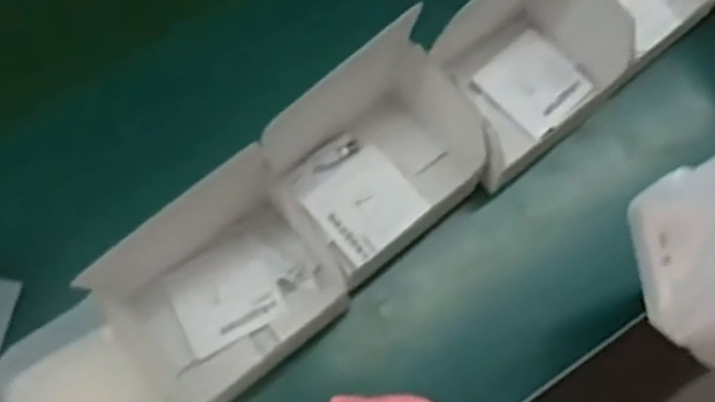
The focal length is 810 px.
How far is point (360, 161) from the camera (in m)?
0.615
